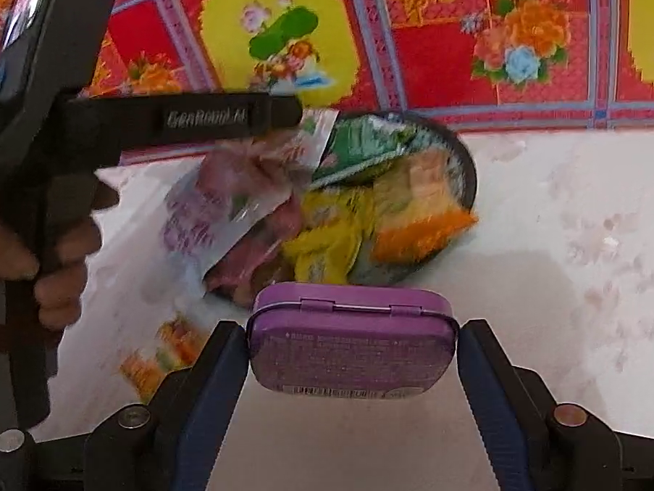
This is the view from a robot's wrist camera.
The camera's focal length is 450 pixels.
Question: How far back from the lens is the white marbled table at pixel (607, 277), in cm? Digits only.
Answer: 18.3

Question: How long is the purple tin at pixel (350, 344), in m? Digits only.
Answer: 0.054

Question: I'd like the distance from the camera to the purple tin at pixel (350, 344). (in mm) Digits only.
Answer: 110

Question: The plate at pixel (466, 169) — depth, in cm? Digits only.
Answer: 24.5

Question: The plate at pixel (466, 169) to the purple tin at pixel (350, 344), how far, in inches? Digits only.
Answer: 6.3

